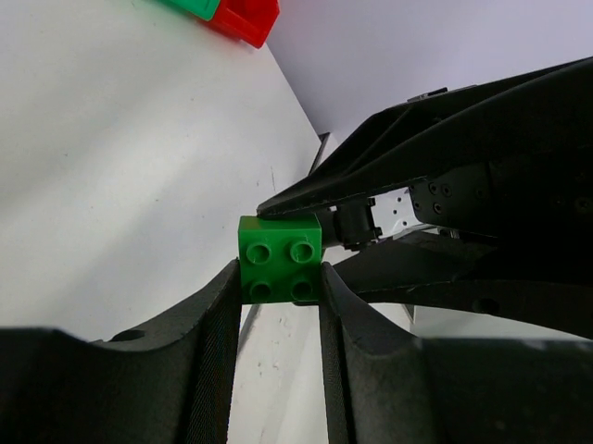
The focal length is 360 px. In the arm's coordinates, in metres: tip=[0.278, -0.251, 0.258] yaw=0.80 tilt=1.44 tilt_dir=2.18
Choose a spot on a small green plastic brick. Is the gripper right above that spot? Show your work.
Small green plastic brick: at (279, 250)
Where the gripper would land: (280, 267)
Gap right in the image ≈ -0.012 m
Gap up in the image ≈ 0.002 m
Image right, in the arm's axes = (cos(yaw), sin(yaw)) = (cos(0.80), sin(0.80)) = (0.697, 0.717)
Image up, in the arm's axes = (-sin(yaw), cos(yaw)) = (-0.717, 0.697)
Move = gap right × image right + gap up × image up = -0.012 × (0.697, 0.717) + 0.002 × (-0.717, 0.697) = (-0.010, -0.007) m
Target = tip + move = (0.278, -0.251) + (-0.010, -0.007) = (0.268, -0.258) m
Length of the move = √((-0.010)² + (-0.007)²) = 0.012 m
Lined up (within 0.02 m)? 0.012 < 0.02, so yes
